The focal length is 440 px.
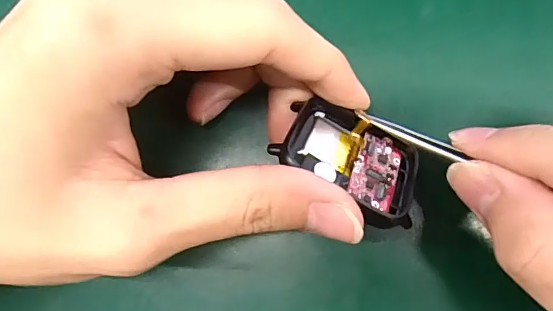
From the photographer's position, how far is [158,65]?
0.11m

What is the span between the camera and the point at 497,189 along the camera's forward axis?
0.12m

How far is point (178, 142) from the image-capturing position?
17.4cm

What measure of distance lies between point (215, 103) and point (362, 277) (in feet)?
0.27

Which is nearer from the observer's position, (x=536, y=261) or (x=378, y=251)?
(x=536, y=261)

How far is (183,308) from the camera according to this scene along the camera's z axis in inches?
6.24

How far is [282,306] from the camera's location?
0.508ft

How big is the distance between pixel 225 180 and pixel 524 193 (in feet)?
0.26

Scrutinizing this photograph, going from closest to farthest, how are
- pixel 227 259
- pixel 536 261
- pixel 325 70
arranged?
pixel 536 261
pixel 325 70
pixel 227 259

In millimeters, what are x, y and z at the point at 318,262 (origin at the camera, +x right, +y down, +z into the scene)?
(15, 39, 158)

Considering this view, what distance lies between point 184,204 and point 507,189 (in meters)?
0.09

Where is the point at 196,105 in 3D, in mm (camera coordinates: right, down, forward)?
(-28, -17, 152)

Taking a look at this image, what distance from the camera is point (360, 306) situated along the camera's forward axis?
6.10 inches

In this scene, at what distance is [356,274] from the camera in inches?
6.18

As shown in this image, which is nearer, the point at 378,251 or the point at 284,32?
the point at 284,32

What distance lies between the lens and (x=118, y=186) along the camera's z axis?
4.56 inches

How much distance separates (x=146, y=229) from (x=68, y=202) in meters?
0.02

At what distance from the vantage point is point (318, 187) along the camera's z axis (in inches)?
4.72

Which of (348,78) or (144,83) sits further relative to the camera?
(348,78)

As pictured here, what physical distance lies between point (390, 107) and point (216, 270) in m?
0.09

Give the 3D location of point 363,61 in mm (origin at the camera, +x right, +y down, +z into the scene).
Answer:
(33, -35, 164)

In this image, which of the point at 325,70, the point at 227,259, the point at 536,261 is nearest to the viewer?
the point at 536,261

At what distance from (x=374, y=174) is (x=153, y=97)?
86 millimetres
